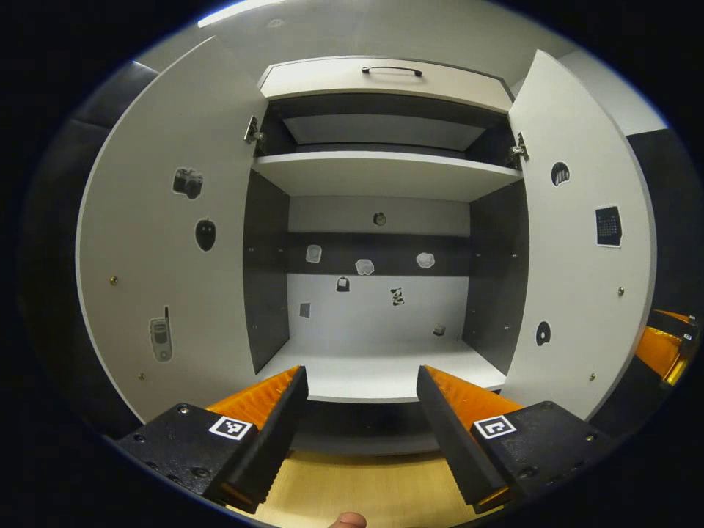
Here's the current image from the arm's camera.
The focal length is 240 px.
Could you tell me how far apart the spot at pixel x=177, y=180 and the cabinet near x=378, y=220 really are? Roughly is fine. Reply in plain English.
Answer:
The straight-line distance between the spot at pixel x=177, y=180 and the cabinet near x=378, y=220 is 49 centimetres.
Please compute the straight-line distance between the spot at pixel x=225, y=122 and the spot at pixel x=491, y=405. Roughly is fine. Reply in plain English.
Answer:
Going straight from the spot at pixel x=225, y=122 to the spot at pixel x=491, y=405 covers 40 centimetres.
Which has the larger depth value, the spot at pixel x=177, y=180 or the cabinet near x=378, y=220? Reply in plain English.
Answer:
Seen from the camera, of the spot at pixel x=177, y=180 and the cabinet near x=378, y=220 the further one is the cabinet near x=378, y=220.
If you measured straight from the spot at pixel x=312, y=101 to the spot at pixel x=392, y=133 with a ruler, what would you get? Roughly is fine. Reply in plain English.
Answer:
The spot at pixel x=312, y=101 and the spot at pixel x=392, y=133 sit about 25 centimetres from each other.
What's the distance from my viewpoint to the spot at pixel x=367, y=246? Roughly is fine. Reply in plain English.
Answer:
The estimated depth of the spot at pixel x=367, y=246 from the camera is 60 centimetres.
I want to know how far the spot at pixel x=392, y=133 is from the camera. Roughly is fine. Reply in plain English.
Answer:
The distance from the camera to the spot at pixel x=392, y=133 is 51 centimetres.
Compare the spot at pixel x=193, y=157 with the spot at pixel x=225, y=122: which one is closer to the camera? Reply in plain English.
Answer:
Between the spot at pixel x=193, y=157 and the spot at pixel x=225, y=122, the one closer to the camera is the spot at pixel x=193, y=157.
